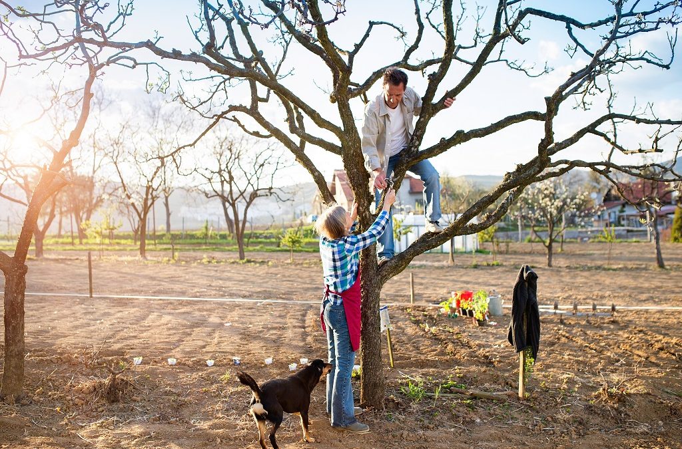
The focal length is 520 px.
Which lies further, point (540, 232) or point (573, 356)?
point (540, 232)

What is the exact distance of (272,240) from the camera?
1517 inches

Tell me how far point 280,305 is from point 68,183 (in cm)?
679

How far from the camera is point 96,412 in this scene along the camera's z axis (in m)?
4.93

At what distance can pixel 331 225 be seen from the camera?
4062 millimetres

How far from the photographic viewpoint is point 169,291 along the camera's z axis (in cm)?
1382

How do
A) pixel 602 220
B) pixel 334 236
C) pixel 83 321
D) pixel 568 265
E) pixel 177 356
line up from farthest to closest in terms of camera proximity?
1. pixel 602 220
2. pixel 568 265
3. pixel 83 321
4. pixel 177 356
5. pixel 334 236

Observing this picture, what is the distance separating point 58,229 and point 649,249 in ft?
168

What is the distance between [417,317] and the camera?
10.0 meters

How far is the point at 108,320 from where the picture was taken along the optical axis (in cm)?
928

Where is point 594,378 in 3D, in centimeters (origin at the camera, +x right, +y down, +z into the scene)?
(295, 179, 605)

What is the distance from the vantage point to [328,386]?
4.51 metres

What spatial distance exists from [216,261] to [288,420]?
1962 centimetres

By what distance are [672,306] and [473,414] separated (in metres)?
8.55

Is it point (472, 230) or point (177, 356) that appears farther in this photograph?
point (177, 356)

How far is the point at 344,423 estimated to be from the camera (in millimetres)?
4336

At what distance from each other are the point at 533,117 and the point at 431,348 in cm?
395

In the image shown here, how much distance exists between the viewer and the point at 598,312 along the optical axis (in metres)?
10.3

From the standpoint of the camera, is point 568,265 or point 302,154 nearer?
point 302,154

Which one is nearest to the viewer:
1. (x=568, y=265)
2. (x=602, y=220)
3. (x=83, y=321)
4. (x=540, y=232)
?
(x=83, y=321)

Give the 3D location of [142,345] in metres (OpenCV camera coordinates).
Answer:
(-2.82, 1.72, 7.38)

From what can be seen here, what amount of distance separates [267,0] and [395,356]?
4.83 meters

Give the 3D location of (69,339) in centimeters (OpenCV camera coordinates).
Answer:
(-400, 170, 765)
